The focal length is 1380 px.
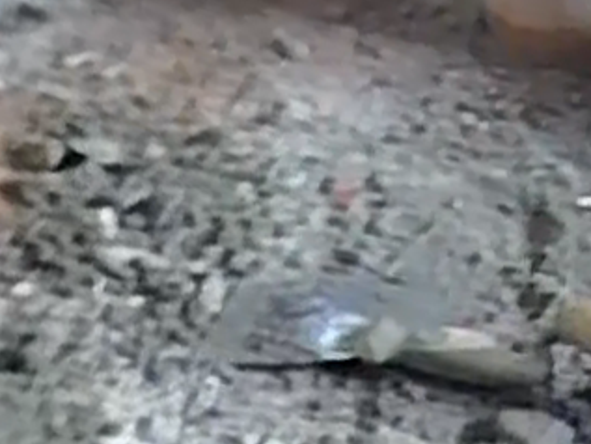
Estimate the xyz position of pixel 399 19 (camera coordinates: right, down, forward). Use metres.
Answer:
(0.089, -0.173, 1.182)

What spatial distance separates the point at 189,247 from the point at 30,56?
295mm

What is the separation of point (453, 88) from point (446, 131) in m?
0.064

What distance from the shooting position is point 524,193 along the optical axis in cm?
97.2

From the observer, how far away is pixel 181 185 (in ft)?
3.171

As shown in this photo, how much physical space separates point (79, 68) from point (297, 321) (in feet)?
1.166

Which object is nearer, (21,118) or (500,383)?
(500,383)

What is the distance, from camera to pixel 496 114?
1.060 m

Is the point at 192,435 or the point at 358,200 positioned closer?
the point at 192,435

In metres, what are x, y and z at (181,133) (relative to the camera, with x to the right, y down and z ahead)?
(-0.081, -0.065, 1.033)

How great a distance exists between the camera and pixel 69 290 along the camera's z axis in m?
0.868

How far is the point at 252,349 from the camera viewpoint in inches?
32.76

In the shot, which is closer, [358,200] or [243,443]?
[243,443]

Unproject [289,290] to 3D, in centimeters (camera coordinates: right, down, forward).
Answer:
(-0.3, 4.3, 88.5)

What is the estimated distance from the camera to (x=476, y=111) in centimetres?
106.9

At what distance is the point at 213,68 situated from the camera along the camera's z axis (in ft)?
3.656

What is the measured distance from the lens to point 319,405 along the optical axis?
800mm

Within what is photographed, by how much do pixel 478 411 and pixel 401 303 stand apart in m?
0.102

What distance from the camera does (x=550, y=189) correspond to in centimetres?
97.4

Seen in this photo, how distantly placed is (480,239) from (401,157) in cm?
12.7

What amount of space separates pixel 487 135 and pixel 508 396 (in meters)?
0.299
